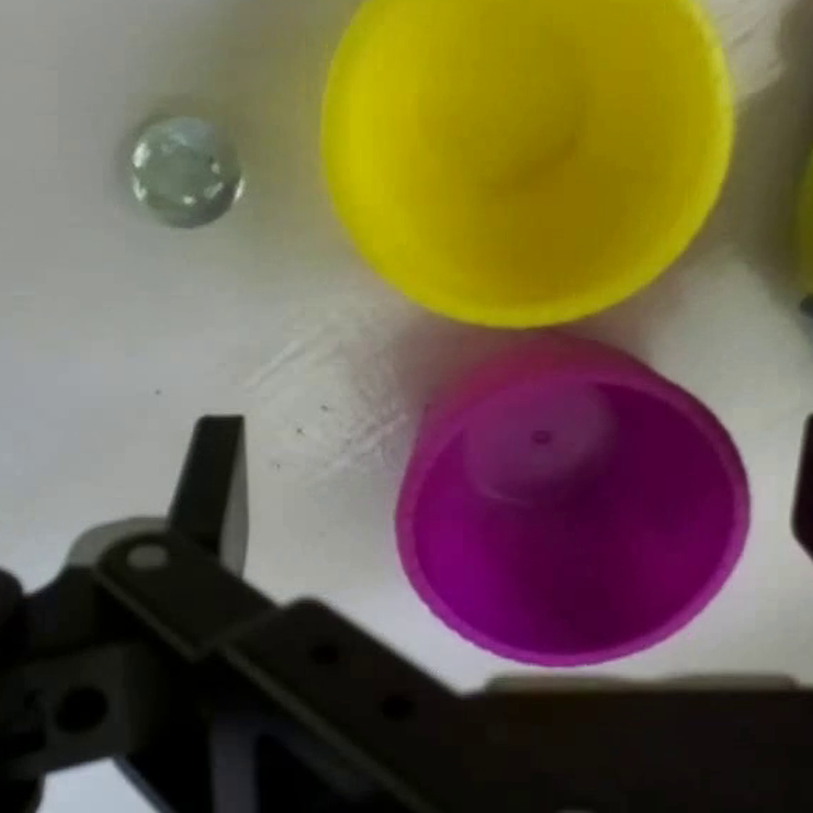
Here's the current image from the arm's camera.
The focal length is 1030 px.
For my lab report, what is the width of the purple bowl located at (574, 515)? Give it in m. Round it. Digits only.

0.06

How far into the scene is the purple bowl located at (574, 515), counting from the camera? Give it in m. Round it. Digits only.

0.22

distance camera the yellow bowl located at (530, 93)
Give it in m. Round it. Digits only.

0.18

